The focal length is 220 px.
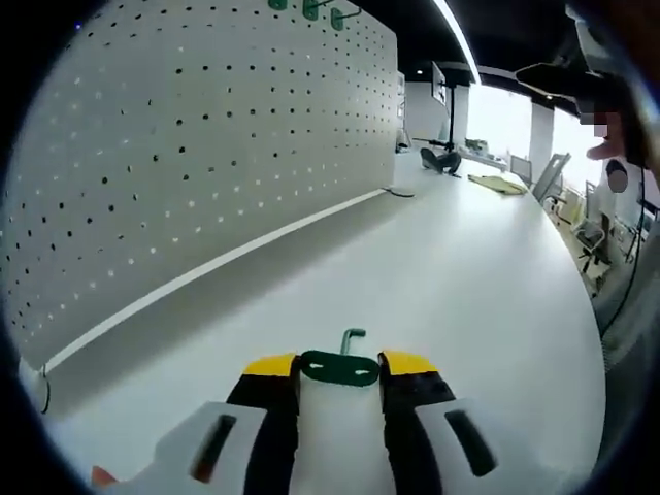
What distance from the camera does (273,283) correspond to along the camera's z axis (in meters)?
0.19

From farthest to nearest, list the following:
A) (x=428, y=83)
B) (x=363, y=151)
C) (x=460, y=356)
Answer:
(x=428, y=83) → (x=363, y=151) → (x=460, y=356)

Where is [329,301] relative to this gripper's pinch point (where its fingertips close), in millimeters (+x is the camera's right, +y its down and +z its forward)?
(-3, -11, 49)

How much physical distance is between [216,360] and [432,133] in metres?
5.79

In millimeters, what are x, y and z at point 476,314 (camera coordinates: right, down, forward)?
(120, 52, 153)

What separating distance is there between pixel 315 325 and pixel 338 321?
0.02 m

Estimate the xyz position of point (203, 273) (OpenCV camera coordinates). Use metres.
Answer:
(-0.139, 0.022, 0.199)

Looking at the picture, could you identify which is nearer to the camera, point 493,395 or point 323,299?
point 493,395

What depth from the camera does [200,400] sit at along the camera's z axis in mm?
91

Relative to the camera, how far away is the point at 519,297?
0.530 feet

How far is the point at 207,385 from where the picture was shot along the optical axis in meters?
0.10

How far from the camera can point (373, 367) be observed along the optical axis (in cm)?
10.6

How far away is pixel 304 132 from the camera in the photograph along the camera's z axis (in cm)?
23.4

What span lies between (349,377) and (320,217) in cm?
24.5

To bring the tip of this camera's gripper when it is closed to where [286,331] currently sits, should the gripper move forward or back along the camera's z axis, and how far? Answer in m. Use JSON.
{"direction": "forward", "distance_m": 0.022}

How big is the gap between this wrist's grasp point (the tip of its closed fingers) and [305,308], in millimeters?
47

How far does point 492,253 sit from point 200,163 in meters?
0.35

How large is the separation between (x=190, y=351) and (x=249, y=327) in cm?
5.2

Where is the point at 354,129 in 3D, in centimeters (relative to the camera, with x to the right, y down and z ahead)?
(2.8, -19.0, 29.8)

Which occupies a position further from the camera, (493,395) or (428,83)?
(428,83)

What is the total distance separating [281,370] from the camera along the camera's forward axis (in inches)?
3.24

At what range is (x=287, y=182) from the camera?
0.804 feet

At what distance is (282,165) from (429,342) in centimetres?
22.8

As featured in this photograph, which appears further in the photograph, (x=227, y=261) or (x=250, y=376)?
(x=227, y=261)

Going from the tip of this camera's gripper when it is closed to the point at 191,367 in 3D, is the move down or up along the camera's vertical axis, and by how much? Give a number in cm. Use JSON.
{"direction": "down", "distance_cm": 2.9}

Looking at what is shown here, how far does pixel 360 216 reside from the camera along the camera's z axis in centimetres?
32.2

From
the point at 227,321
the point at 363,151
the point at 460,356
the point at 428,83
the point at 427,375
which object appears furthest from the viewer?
the point at 428,83
